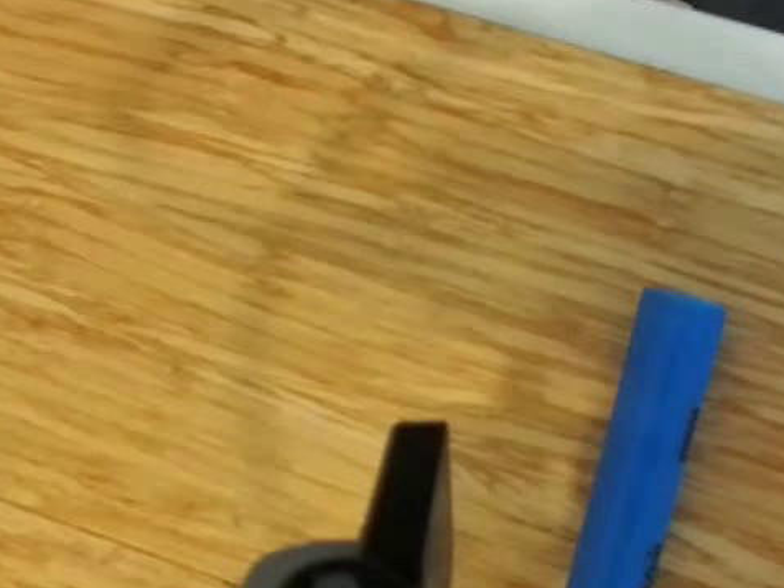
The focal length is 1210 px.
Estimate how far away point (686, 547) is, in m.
0.256
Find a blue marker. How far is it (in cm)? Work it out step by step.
Pixel: (674, 346)
Endpoints: (596, 477), (677, 498)
Apparent size = √((677 - 596)² + (498 - 477)²) = 84 px
Physical size ≈ 1.7 cm
Depth = focal length × physical size / apparent size = 1210 × 1.7 / 84 = 24.5 cm
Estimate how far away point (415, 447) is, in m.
0.146
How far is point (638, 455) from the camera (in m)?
0.238
